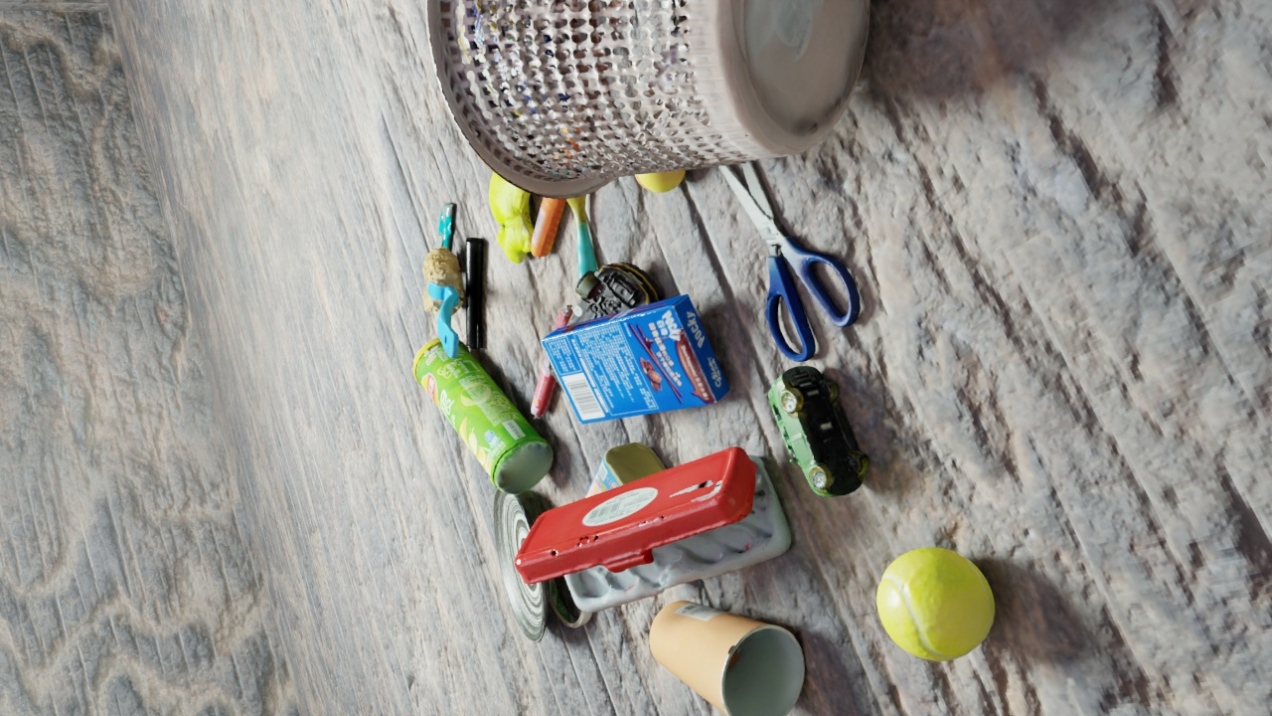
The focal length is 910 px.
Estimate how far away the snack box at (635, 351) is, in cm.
74.5
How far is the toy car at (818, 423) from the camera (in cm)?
61.2
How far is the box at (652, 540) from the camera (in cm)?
70.9
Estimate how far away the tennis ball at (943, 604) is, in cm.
54.0
